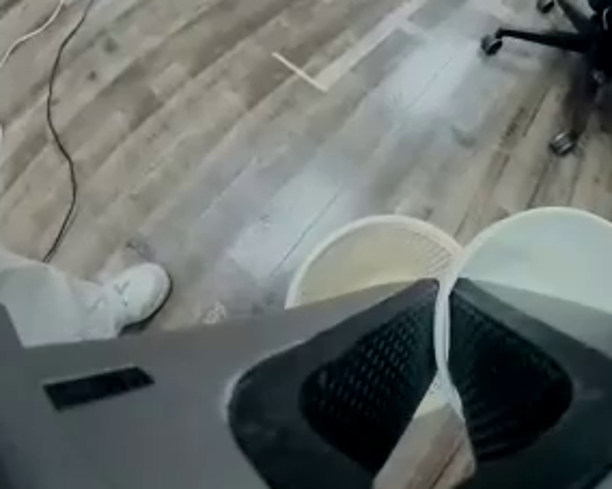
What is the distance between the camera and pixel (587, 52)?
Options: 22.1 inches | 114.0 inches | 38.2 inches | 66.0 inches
22.1 inches
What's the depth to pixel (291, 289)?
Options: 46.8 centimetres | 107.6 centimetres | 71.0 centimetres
46.8 centimetres
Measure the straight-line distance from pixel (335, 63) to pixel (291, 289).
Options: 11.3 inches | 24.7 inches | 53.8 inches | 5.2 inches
24.7 inches
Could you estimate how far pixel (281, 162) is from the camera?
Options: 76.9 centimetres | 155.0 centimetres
76.9 centimetres
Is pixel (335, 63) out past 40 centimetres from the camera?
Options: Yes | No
Yes
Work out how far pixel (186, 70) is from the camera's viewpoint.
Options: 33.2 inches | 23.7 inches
33.2 inches
